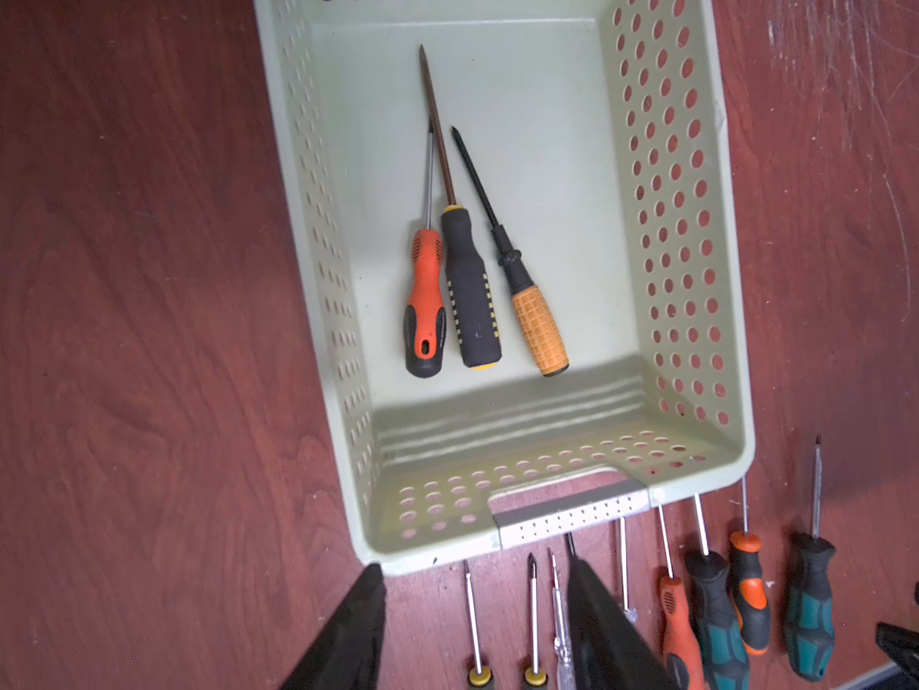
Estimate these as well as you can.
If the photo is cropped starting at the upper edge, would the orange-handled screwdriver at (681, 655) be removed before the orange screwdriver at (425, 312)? No.
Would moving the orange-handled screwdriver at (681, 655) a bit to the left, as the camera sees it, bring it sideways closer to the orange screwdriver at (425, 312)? Yes.
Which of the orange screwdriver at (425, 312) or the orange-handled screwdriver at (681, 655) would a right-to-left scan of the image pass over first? The orange-handled screwdriver.
